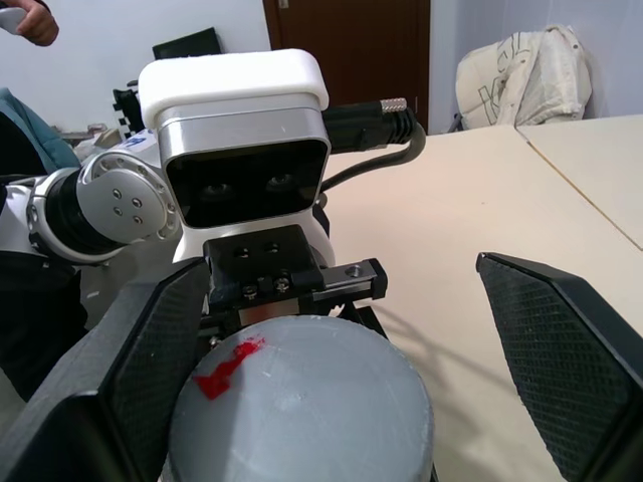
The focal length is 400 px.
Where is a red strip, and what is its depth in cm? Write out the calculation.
Location: (213, 386)
Opposite edges: (201, 390), (261, 347)
Size in pixels = √((261 − 201)² + (390 − 347)²) = 74 px
True size ≈ 1.5 cm
Depth = focal length × true size / size in pixels = 400 × 1.5 / 74 = 8.1 cm
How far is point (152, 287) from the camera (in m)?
0.072
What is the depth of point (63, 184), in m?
0.239
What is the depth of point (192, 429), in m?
0.070
